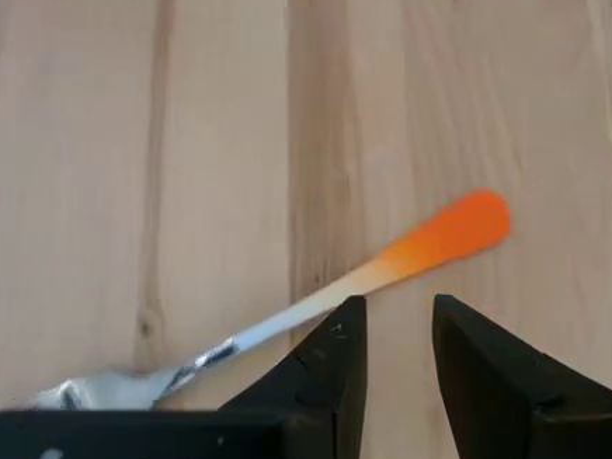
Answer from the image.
Depth of the spot at pixel (529, 110) minus depth of the fork at (355, 281)?
(A) 16 mm
(B) 9 mm
(C) 31 mm
C
Depth of the spot at pixel (240, 48) minus depth of the spot at pixel (54, 222)?
(A) 106 mm
(B) 25 mm
(C) 52 mm
(D) 217 mm
B
I want to know how far the spot at pixel (160, 226) is from the camera.
(A) 79 mm
(B) 163 mm
(C) 19 mm
(D) 39 mm
B
does the camera sit more than 300 mm from the spot at pixel (494, 264)
(A) Yes
(B) No
B
From the fork at (355, 281), how far is the spot at pixel (553, 278)?
(A) 87 mm
(B) 155 mm
A
What distance is the spot at pixel (590, 305) from the camera at?
(A) 1571 mm
(B) 764 mm
(C) 180 mm
(D) 371 mm
C
Please report the distance between the lens and the spot at pixel (553, 278).
(A) 674 mm
(B) 181 mm
(C) 349 mm
B
